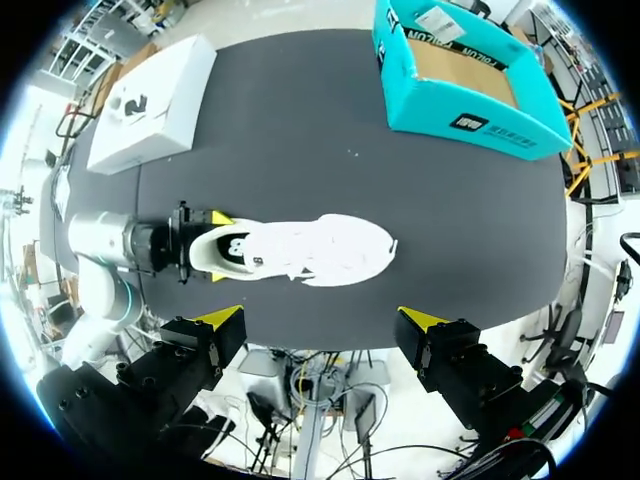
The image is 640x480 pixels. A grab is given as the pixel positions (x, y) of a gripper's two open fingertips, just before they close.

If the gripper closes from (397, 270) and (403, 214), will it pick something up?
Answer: No

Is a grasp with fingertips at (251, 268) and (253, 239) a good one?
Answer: No

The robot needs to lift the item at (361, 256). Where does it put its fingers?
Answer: [[267, 284], [269, 217]]

